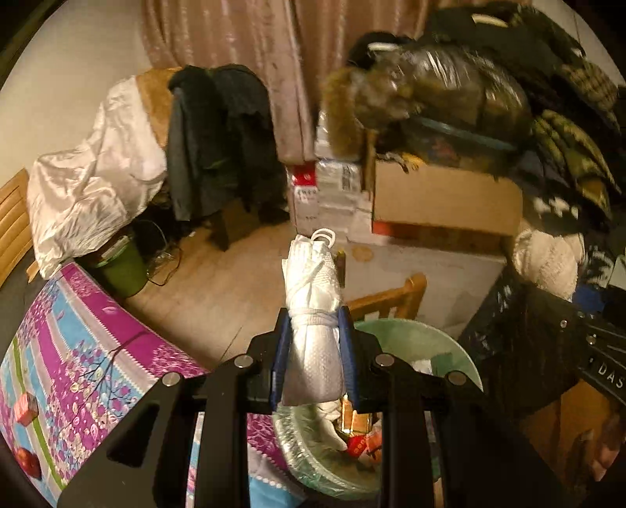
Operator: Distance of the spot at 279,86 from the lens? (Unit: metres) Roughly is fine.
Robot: Depth: 0.87 metres.
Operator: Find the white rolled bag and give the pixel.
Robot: 313,312
